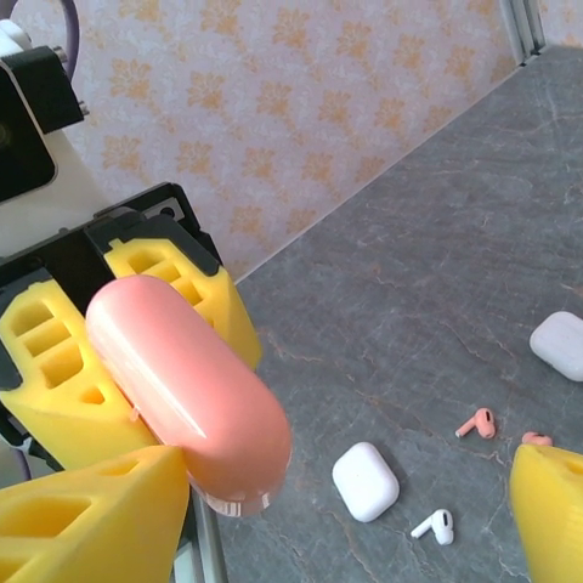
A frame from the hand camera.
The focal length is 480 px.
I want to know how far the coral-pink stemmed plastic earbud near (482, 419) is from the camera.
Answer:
It's 36.6 centimeters away.
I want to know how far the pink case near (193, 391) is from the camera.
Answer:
It's 9.3 centimeters away.
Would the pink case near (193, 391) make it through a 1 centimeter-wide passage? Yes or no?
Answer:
No
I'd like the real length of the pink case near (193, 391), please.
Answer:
About 5.9 centimeters.
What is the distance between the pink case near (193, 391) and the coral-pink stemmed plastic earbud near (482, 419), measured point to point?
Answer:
About 31.5 centimeters, straight-line.
